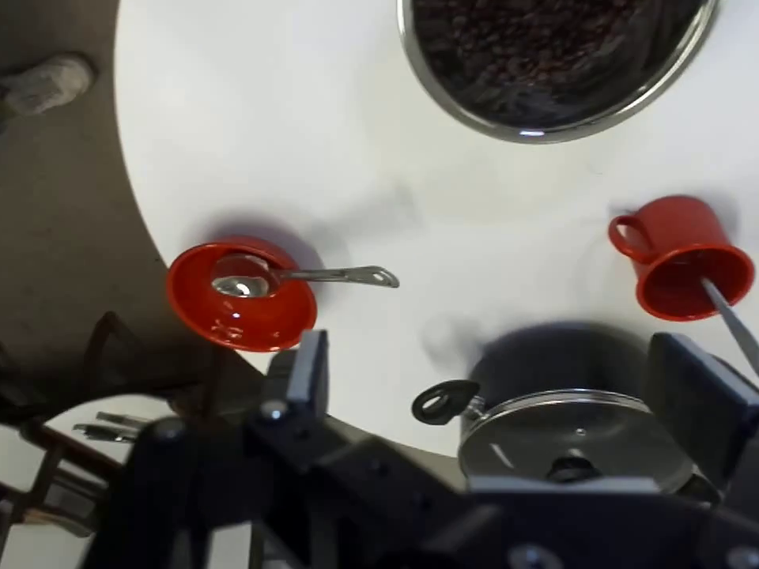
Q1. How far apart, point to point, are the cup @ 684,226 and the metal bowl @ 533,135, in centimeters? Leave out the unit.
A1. 15.3

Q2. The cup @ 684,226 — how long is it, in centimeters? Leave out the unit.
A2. 11.6

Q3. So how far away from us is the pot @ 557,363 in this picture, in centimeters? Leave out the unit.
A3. 58.7

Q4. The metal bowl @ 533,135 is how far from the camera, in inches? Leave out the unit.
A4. 17.3

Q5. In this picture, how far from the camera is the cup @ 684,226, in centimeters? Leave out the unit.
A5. 47.6

